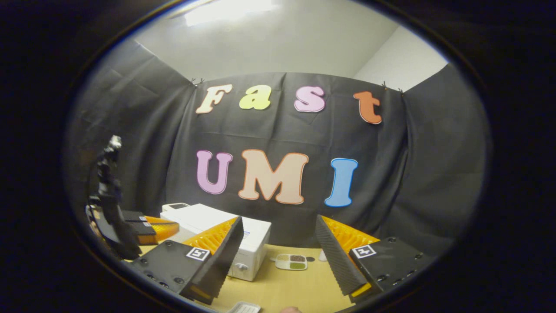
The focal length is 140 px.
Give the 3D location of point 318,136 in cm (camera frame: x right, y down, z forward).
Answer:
(22.0, -14.1, 73.0)

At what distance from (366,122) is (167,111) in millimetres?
1467

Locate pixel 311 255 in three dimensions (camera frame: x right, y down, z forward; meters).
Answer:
(0.184, 0.613, 0.583)

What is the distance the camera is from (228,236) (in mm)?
99

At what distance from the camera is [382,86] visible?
2.251 ft

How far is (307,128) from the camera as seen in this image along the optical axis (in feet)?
2.454

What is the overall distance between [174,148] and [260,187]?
815 mm

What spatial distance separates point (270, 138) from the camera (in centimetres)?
76.9

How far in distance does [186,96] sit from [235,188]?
3.585ft

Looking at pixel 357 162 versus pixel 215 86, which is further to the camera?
pixel 215 86

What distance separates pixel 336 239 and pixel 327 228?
0.98 inches

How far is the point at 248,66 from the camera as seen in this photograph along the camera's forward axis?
149.2cm

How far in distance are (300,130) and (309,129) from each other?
4.9cm

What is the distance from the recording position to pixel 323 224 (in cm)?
12.7

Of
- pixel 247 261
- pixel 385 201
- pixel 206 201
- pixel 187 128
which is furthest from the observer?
pixel 187 128

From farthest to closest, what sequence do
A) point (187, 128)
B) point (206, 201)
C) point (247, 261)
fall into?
point (187, 128)
point (206, 201)
point (247, 261)

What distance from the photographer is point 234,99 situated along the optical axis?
0.882 m

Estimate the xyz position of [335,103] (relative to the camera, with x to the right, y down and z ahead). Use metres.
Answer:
(0.349, -0.389, 0.742)

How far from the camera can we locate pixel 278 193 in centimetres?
72.0

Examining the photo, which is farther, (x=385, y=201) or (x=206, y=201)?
(x=206, y=201)

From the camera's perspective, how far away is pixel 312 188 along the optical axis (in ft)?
2.287

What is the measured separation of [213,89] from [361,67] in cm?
199.3

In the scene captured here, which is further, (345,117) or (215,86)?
(215,86)
